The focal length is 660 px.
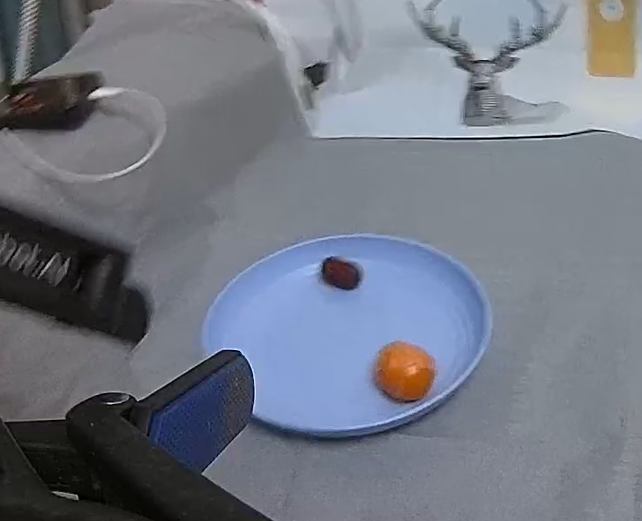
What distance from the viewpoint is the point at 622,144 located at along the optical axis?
618 millimetres

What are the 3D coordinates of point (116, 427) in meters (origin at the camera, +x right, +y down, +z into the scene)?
(-0.029, 0.023, 0.087)

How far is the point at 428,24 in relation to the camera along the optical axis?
0.75 m

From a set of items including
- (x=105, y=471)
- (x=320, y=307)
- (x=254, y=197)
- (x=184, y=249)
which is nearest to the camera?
(x=105, y=471)

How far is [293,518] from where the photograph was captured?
0.35m

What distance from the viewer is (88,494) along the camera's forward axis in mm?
86

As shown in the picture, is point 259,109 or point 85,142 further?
point 259,109

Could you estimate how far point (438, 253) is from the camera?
0.49 meters

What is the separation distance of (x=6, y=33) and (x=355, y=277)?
0.86m

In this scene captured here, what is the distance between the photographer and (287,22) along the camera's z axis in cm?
70.5

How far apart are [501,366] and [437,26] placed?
0.48 meters

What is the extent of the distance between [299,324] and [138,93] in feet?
0.70

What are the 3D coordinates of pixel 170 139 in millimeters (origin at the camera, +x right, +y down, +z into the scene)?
(-127, -96, 531)

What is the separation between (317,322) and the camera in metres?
0.48

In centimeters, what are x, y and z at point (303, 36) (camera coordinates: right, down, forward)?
(-2.6, -25.3, 72.6)

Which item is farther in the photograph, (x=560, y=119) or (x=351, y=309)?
(x=560, y=119)

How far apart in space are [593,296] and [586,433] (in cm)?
13.2

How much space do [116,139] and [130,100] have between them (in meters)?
0.04

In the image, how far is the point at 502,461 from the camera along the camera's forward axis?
1.168 feet

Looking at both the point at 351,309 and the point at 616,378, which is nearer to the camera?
the point at 616,378

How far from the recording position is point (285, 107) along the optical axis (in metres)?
0.70

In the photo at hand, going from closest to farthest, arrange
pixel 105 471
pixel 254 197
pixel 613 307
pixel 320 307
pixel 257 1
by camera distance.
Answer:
pixel 105 471 → pixel 613 307 → pixel 320 307 → pixel 254 197 → pixel 257 1

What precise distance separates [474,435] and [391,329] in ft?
0.35
